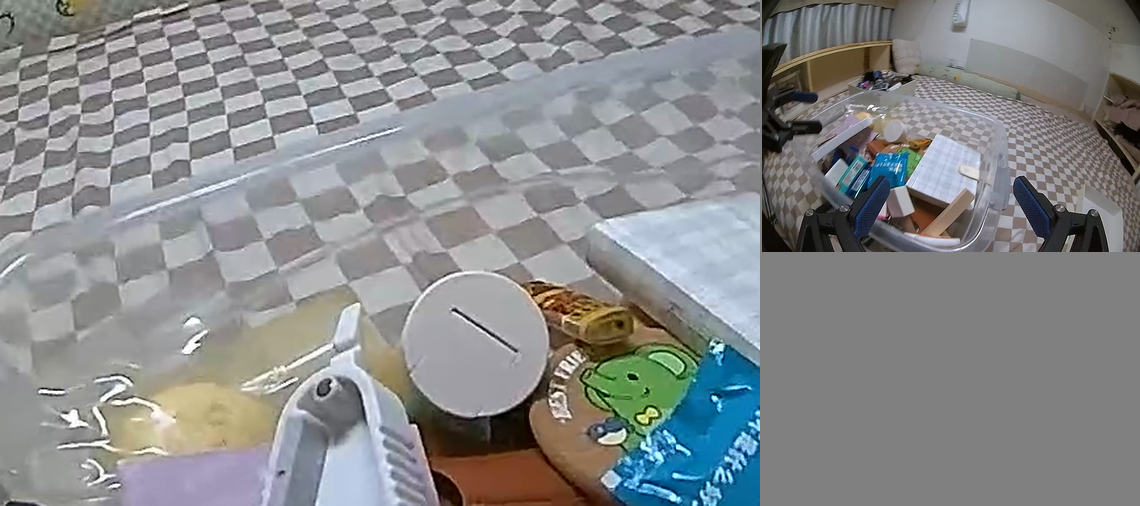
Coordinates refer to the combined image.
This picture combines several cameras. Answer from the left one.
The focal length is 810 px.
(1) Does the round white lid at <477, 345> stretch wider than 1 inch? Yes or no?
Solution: yes
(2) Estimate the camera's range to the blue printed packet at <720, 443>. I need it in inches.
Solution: 9.0 inches from the camera.
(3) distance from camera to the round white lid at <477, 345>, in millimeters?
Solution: 267 millimeters from the camera.
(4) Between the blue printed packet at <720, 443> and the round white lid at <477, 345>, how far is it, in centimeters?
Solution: Roughly 8.6 centimeters in a straight line.
